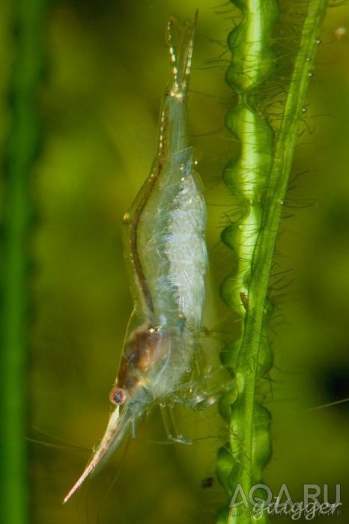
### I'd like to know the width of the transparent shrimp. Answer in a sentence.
From the image, the width of the transparent shrimp is estimated at 0.4 cm.

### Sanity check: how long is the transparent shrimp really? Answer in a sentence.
The estimate for the length of the transparent shrimp is 2.9 cm.

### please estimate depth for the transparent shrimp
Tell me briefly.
The camera depth at the transparent shrimp is 5.3 cm.

